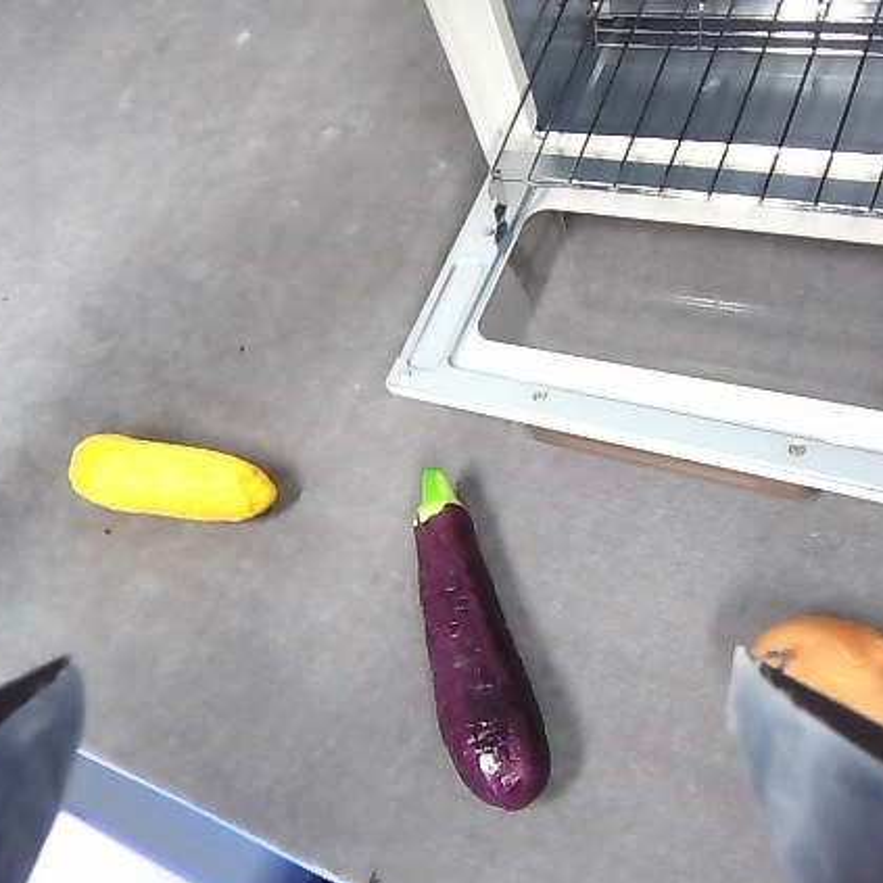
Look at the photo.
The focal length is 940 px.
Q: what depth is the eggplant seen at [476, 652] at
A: approximately 42.7 centimetres
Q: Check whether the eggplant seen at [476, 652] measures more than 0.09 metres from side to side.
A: no
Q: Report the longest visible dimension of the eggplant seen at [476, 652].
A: approximately 15.8 centimetres
